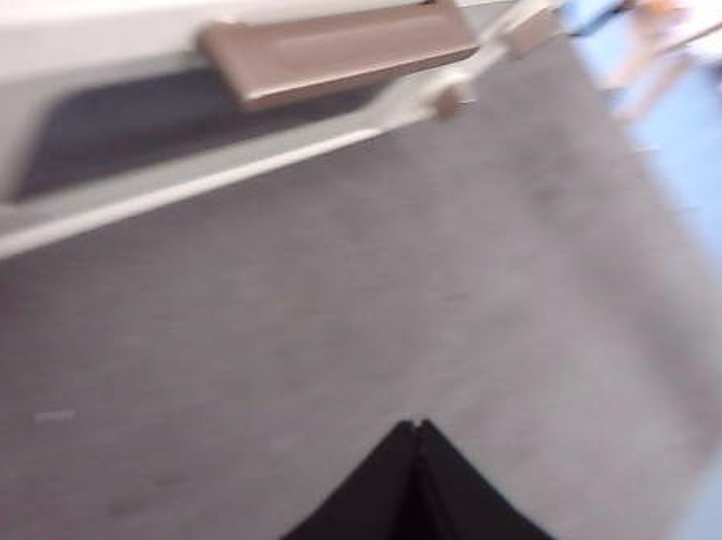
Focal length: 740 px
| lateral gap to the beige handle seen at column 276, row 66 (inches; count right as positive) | -1.8 |
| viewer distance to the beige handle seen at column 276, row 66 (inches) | 9.7 |
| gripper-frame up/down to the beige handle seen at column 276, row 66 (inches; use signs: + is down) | -2.2 |
